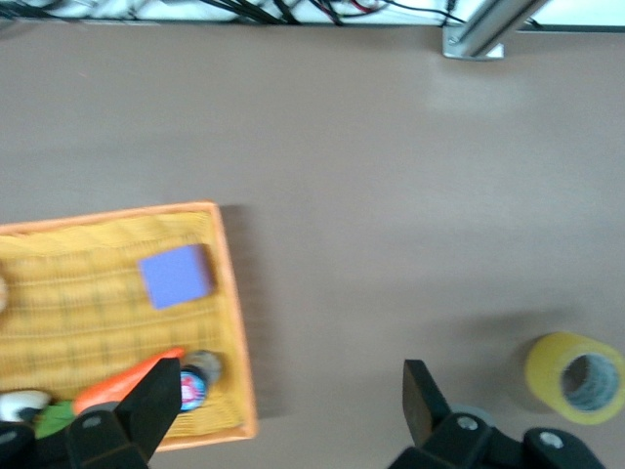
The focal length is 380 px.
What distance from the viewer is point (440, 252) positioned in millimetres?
521

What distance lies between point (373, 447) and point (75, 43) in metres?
0.666

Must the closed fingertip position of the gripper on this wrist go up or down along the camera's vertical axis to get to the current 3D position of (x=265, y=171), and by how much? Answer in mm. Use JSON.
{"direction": "up", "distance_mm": 151}

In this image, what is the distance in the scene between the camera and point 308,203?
0.507 m

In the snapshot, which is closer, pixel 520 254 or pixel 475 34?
pixel 475 34

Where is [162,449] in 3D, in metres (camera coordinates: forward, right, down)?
(0.437, -0.178, 0.246)

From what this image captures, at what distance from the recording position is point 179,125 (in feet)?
1.622

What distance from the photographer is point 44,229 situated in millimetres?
428

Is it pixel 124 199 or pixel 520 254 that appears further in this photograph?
pixel 520 254

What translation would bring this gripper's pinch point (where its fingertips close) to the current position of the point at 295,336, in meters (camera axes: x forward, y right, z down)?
(0.345, -0.017, 0.069)

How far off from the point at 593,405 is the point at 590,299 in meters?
0.143

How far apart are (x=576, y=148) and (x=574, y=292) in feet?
0.673

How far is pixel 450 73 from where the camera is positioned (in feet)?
1.697

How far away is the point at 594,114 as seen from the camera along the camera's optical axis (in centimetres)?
53.2

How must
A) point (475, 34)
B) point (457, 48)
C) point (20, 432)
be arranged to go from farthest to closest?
1. point (457, 48)
2. point (475, 34)
3. point (20, 432)

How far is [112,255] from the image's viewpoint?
19.19 inches

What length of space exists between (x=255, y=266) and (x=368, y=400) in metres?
0.240

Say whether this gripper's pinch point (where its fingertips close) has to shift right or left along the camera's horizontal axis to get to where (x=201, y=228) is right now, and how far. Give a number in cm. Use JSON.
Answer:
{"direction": "left", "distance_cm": 13.1}

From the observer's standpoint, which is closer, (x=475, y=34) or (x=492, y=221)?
(x=475, y=34)

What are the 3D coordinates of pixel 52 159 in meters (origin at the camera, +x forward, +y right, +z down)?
(0.484, -0.340, -0.102)

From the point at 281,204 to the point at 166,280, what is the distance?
0.567ft

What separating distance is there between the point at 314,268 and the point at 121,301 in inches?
10.05

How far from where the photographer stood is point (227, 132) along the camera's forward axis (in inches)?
19.62

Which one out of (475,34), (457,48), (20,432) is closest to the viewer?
(20,432)

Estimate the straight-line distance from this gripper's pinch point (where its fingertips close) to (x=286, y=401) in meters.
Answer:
0.381

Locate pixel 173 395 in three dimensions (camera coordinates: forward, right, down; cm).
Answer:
(14.3, -5.4, 6.0)

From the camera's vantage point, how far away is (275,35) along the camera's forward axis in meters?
0.501
